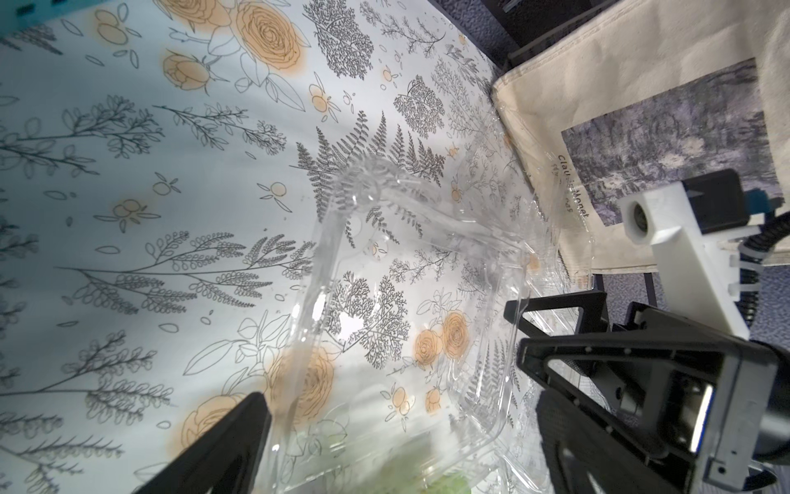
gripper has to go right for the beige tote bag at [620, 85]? yes
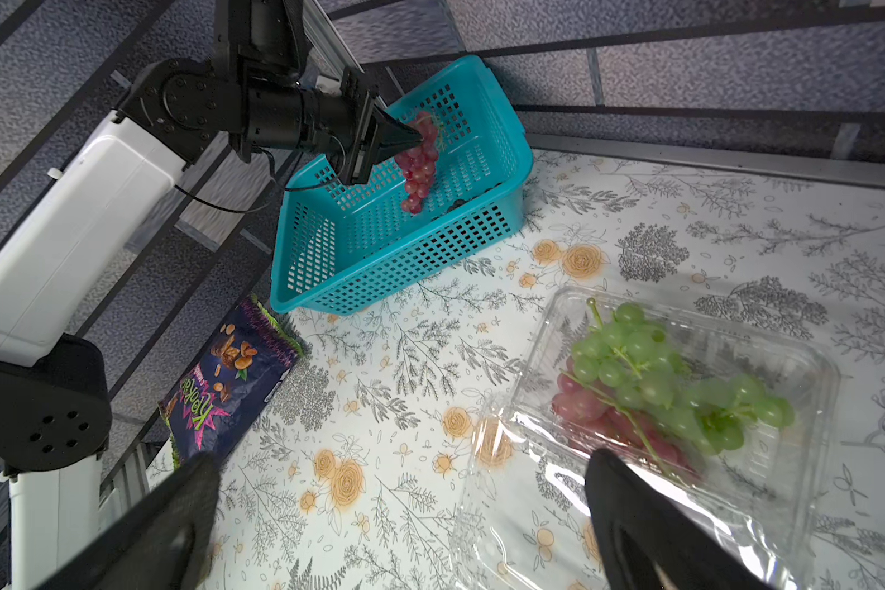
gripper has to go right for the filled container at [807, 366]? yes
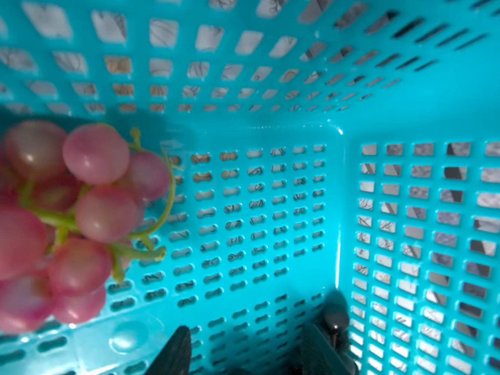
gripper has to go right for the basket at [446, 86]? yes
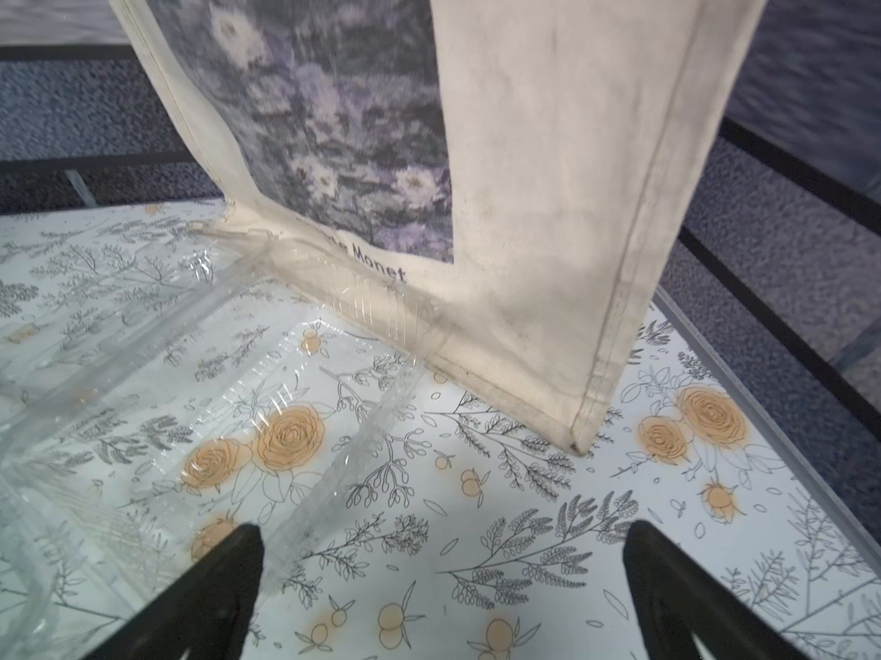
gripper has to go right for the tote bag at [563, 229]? yes
